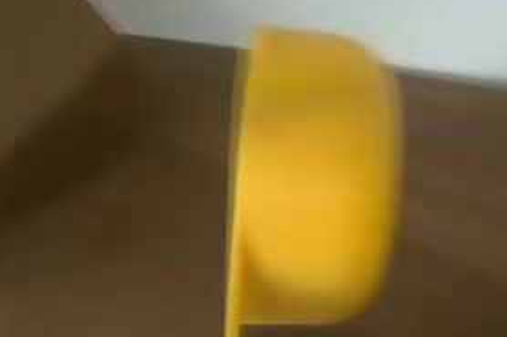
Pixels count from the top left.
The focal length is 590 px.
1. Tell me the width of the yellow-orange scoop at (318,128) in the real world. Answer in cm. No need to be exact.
I'd put it at 3 cm.
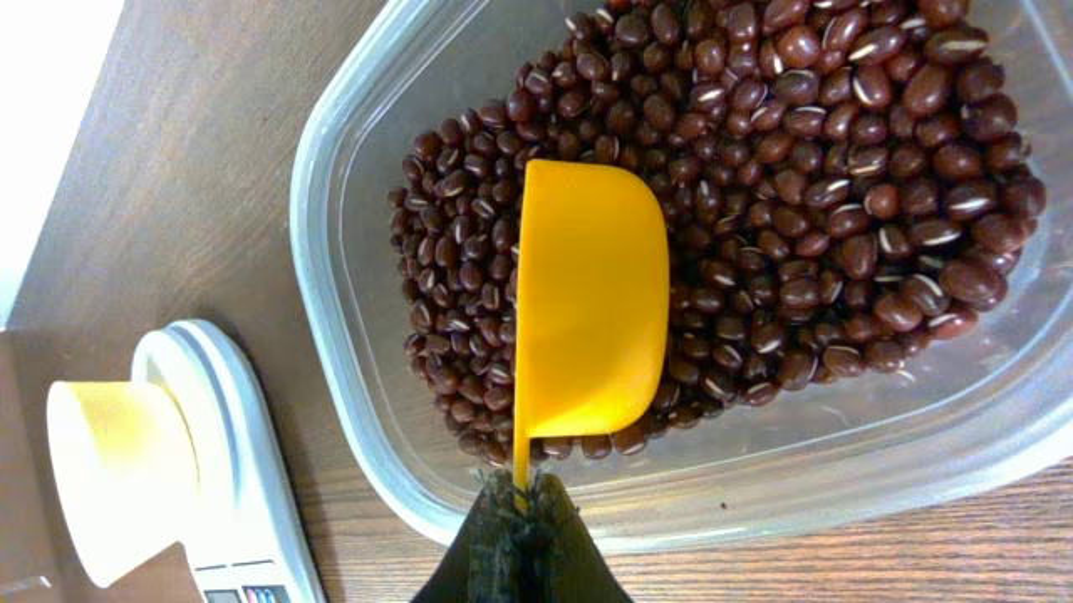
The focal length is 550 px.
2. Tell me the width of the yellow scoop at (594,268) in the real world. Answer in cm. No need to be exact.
I'd put it at 3 cm.
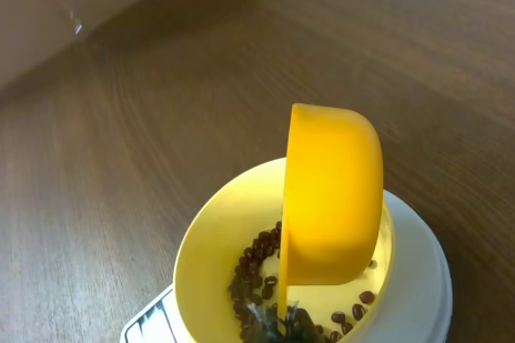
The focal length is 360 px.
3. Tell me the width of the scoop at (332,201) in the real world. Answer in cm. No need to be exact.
I'd put it at 3 cm.
